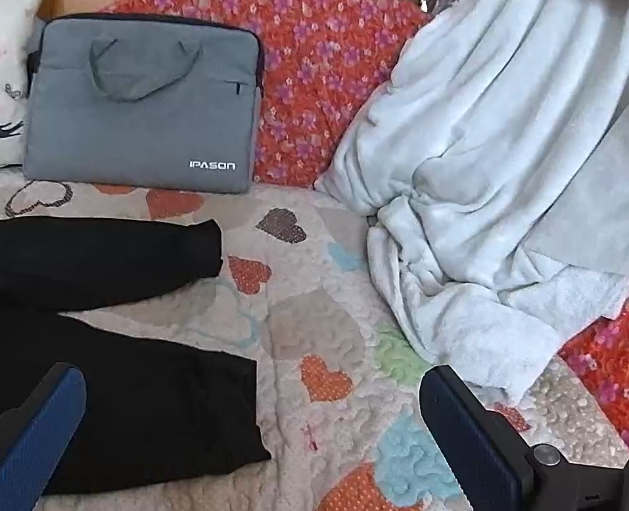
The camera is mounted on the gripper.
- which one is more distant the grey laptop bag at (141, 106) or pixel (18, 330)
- Farther: the grey laptop bag at (141, 106)
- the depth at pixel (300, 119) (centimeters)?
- Roughly 71.3 cm from the viewpoint.
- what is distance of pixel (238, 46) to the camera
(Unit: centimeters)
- Estimated at 59.1 cm.
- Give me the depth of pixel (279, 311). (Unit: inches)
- Close to 17.5 in.
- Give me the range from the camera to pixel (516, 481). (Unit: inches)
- I'd estimate 2.5 in.
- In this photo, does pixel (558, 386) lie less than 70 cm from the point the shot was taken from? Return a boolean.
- True
